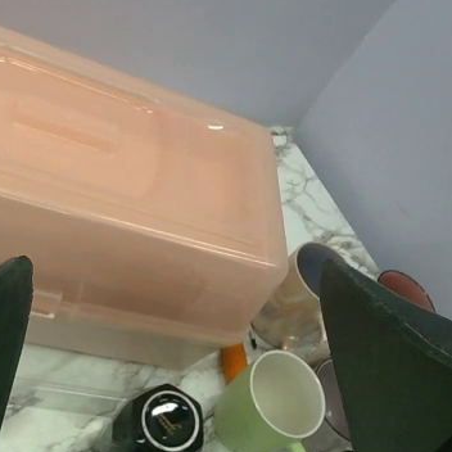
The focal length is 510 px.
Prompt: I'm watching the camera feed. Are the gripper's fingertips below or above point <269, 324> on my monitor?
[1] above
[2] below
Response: 1

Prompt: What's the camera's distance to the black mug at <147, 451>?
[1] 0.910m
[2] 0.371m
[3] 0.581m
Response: 2

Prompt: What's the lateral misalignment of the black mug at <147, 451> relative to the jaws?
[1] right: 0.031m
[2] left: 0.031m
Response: 2

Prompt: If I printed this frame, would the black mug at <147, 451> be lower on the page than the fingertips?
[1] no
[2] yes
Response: 2

